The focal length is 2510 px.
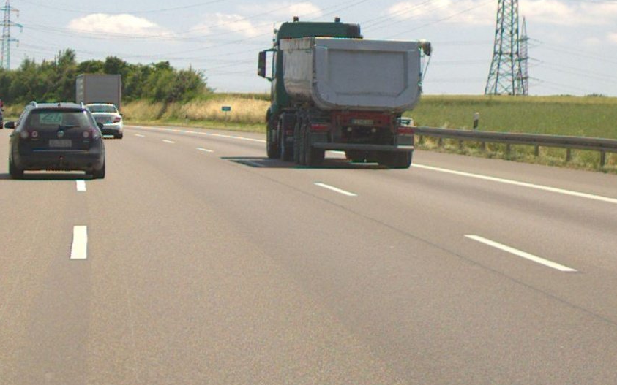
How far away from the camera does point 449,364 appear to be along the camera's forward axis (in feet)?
49.3

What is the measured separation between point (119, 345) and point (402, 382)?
2.66 meters

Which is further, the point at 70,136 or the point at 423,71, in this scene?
the point at 423,71

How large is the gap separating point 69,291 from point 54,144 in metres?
25.5

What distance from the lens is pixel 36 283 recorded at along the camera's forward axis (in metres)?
21.1

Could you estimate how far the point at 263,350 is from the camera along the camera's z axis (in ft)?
51.7

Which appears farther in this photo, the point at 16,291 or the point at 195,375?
the point at 16,291

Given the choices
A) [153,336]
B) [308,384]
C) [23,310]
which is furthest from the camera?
[23,310]

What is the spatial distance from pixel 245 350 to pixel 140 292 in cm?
465

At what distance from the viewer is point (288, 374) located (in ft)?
47.1

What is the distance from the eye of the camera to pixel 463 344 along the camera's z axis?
1625 centimetres

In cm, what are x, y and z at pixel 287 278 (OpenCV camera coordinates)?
(-19, 75, 2185)

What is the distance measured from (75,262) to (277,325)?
6812mm

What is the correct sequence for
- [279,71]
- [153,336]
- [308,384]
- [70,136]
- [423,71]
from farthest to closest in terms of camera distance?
[279,71] → [423,71] → [70,136] → [153,336] → [308,384]

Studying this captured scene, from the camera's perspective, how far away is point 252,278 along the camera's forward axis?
2184 centimetres

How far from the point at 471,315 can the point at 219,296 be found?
7.87 ft

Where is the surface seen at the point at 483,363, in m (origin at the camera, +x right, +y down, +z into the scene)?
(1.06, 1.03, 15.30)

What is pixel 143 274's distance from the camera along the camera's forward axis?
22.0 m

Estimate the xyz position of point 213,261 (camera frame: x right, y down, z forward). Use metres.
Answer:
(-0.91, 0.67, 24.14)

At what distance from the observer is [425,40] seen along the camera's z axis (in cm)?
5732

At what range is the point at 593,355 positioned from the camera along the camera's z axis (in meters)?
15.7

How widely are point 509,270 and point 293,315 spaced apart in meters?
5.49

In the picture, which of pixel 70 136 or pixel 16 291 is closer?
pixel 16 291
